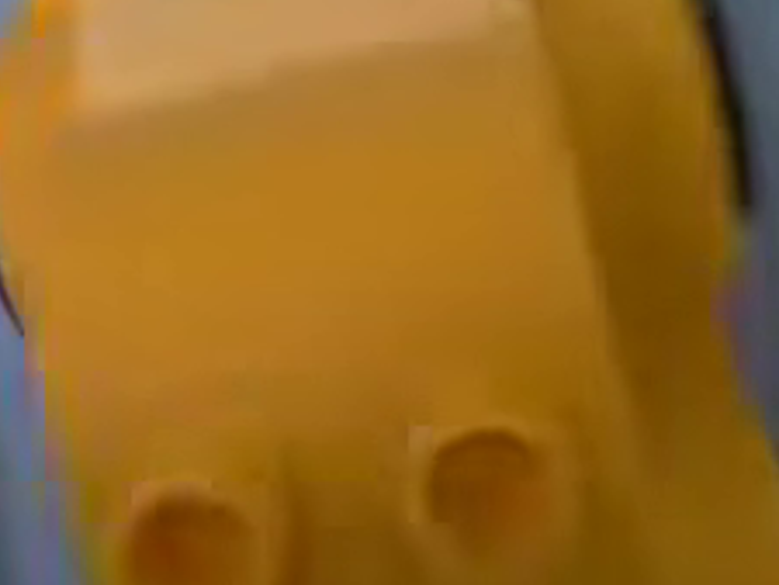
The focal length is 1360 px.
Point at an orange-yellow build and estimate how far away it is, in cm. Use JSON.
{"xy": [361, 181], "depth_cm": 8.7}
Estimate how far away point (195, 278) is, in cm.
8.7
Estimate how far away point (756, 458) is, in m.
0.097
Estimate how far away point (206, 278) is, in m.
0.087
